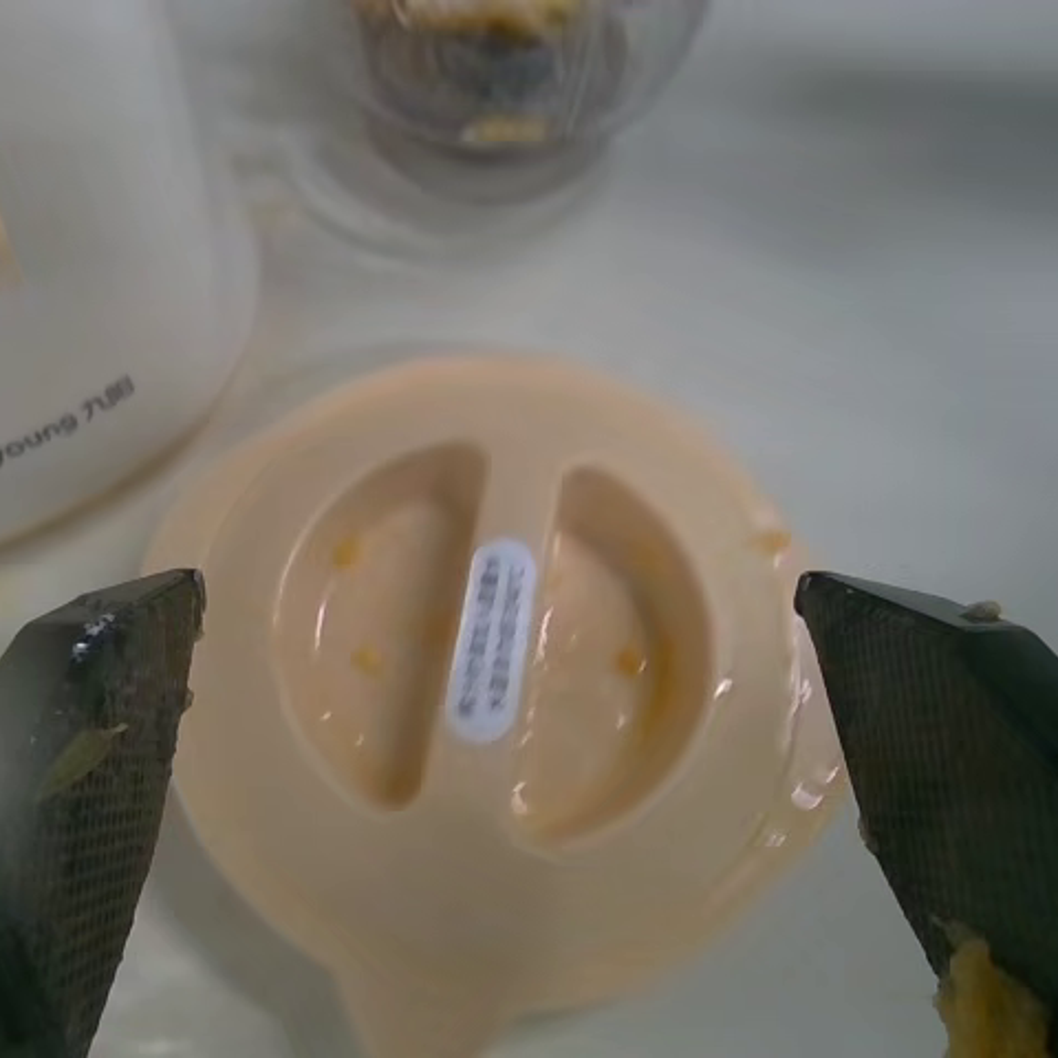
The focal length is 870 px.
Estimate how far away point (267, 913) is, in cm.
13.9
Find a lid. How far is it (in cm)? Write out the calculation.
Position in the image: (501, 684)
Edges: (344, 387), (641, 982)
Size in pixels = √((641 - 344)² + (982 - 387)²) = 665 px
True size ≈ 12.4 cm
Depth = focal length · true size / size in pixels = 870 · 12.4 / 665 = 16.2 cm
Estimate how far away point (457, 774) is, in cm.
14.3
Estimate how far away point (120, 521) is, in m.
0.191
